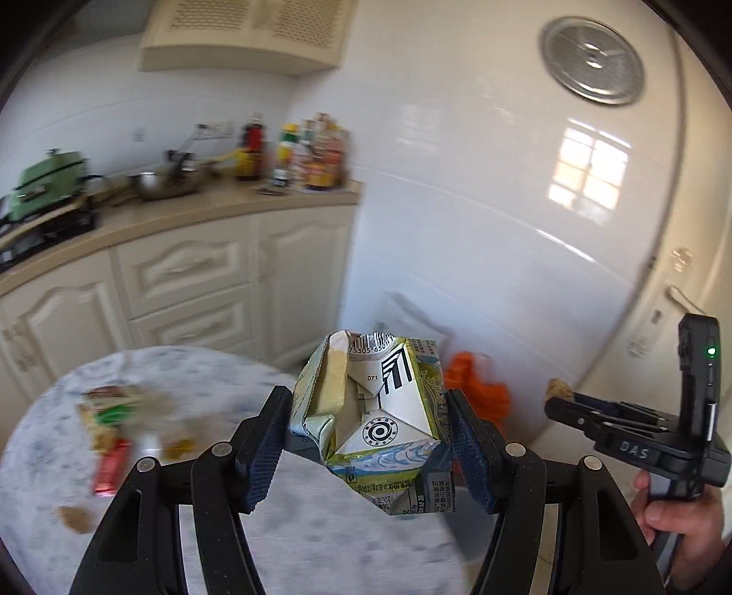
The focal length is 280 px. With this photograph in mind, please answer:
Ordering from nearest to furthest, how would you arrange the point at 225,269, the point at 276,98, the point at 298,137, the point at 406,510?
1. the point at 406,510
2. the point at 225,269
3. the point at 298,137
4. the point at 276,98

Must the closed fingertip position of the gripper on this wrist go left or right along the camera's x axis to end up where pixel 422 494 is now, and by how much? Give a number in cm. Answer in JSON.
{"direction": "right", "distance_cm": 1.8}

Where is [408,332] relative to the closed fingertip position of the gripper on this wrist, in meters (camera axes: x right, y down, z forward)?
(0.121, 0.003, 0.705)

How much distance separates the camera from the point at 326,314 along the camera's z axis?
1.12 m

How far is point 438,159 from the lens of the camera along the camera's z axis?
27.49 inches

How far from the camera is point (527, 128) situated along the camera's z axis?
497 mm

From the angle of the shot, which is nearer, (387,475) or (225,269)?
(387,475)

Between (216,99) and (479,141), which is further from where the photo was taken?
(216,99)

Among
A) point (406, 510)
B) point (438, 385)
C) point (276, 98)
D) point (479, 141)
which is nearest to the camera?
point (406, 510)

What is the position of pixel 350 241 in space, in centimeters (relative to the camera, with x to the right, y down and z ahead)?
(-6.2, -28.1, 100.2)

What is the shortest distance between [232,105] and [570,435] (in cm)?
159.4

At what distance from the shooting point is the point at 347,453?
7.9 centimetres

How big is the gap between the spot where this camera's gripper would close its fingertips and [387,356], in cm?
3.0

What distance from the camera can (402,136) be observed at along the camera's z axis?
743 mm

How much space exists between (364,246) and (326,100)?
2.097 feet

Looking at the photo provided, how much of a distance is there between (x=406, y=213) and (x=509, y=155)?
14.63 inches

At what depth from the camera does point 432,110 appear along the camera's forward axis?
646 mm

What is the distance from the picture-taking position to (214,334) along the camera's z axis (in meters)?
0.78

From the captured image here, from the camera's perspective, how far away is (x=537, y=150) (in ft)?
1.66

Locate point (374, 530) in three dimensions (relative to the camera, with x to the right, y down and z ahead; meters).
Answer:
(0.006, 0.175, 0.190)

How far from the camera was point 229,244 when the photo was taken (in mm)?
675

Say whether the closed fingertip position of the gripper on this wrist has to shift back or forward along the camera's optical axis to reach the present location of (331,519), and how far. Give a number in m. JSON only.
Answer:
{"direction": "forward", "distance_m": 0.063}

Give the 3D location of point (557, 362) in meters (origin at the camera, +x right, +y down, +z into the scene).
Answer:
(0.503, 0.112, 0.628)

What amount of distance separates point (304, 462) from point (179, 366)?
7.70 inches

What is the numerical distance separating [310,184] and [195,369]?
743mm

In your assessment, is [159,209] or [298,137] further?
[298,137]

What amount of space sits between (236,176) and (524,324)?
1.13m
